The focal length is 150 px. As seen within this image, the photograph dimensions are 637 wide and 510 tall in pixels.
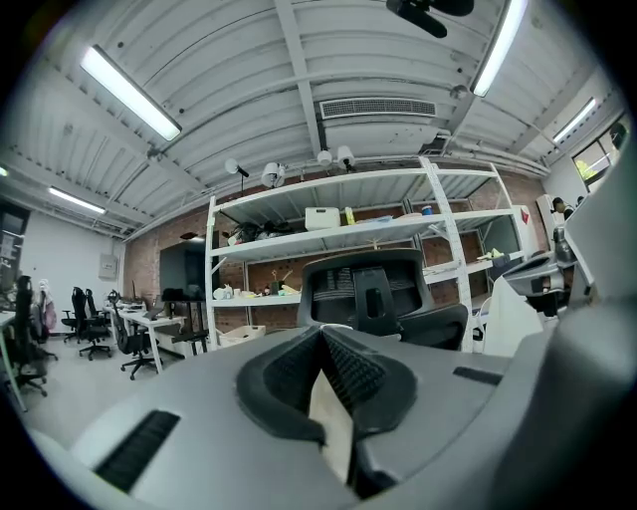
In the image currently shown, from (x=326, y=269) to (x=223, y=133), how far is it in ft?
6.953

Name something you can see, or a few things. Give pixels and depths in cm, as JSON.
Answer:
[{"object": "chair", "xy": [373, 300], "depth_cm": 24.9}]

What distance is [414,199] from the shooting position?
1508 mm

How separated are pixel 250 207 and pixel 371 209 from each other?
1.297m

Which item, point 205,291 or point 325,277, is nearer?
point 325,277

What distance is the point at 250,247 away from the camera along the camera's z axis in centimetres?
107.3

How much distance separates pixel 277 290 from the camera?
1173 millimetres

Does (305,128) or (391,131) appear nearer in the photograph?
(391,131)

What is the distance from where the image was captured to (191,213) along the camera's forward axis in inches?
80.61

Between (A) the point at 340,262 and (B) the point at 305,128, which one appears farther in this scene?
(B) the point at 305,128

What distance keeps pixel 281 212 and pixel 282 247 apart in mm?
512

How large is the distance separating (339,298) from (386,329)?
0.319 ft

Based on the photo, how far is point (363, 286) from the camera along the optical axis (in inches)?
9.87

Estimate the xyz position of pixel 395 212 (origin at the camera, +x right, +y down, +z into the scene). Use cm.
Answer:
(89.6, -48.8, 159.6)

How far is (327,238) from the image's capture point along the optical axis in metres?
1.125

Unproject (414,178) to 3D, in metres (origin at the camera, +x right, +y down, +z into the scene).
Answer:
(0.852, -0.673, 1.115)

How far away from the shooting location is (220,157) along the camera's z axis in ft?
5.400

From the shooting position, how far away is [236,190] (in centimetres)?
197.7
